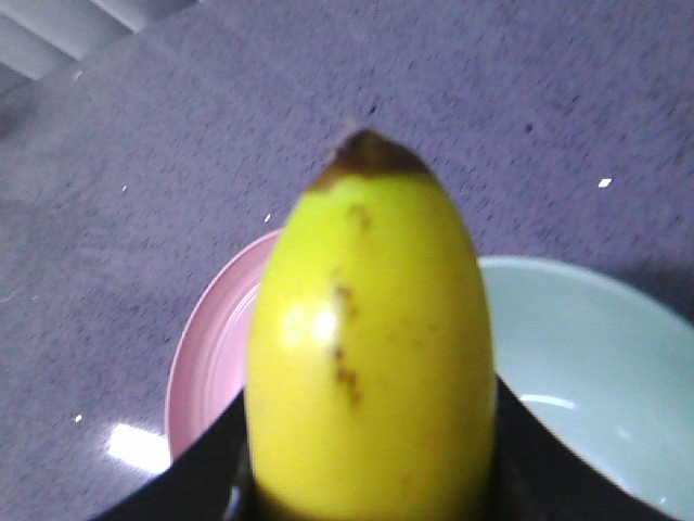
| the point at (378, 344) distance to camera | 0.064 m |
| the point at (86, 440) distance from viewpoint | 0.478 m |
| the point at (438, 23) → the point at (582, 353) length | 0.285 m |
| depth offset the point at (221, 312) relative to the point at (337, 327) | 0.347 m |
